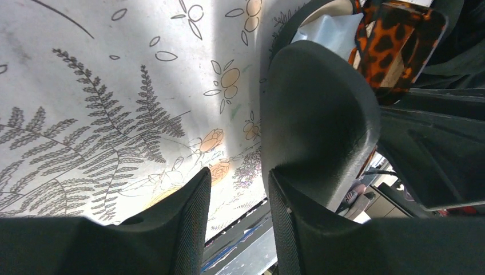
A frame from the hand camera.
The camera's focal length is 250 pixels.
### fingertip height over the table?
3 cm

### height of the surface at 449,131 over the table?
9 cm

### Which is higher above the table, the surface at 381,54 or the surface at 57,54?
The surface at 381,54

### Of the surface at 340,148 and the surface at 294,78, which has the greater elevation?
The surface at 340,148

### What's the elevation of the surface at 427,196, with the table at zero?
11 cm

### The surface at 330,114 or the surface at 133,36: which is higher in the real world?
The surface at 330,114

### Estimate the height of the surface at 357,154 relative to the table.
8 cm

